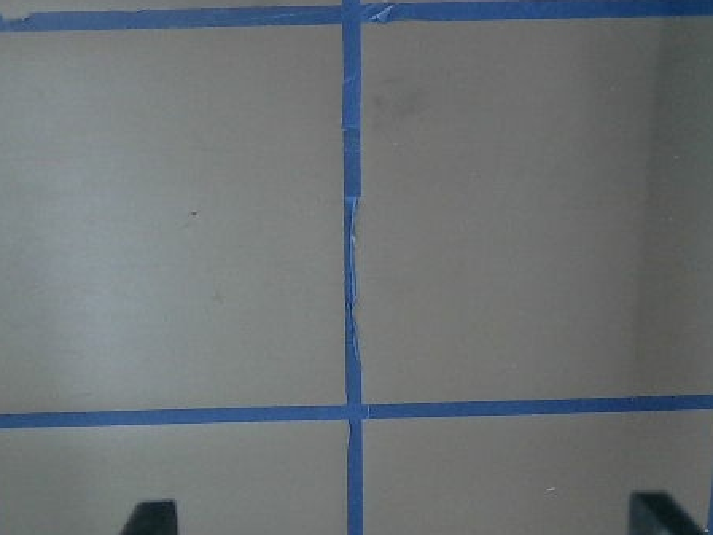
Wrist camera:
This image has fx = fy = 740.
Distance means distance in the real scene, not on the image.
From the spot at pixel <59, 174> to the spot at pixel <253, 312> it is 14 cm.
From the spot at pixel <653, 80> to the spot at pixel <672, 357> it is 17 cm.
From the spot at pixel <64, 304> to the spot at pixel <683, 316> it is 38 cm.
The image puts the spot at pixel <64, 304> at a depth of 44 cm.
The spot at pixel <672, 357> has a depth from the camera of 46 cm.
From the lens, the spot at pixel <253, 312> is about 45 cm away.
